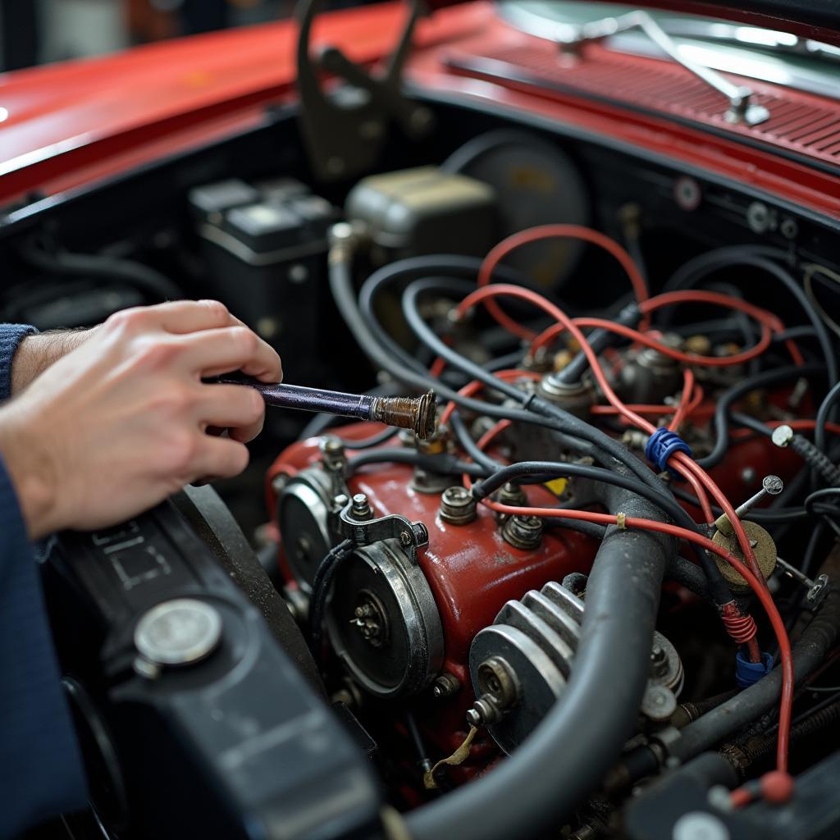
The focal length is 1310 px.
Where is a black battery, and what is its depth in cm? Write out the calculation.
Pixel: (270, 264)
Opposite edges: (235, 180), (318, 383)
Size in the image = sqrt((318 - 235)^2 + (383 - 180)^2) = 219 px
Physical size ≈ 22.0 cm
Distance from the camera = focal length * physical size / size in the image = 1310 * 22.0 / 219 = 131.6 cm
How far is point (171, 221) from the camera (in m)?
1.364
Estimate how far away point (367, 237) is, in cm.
129.9
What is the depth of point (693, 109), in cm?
120.0
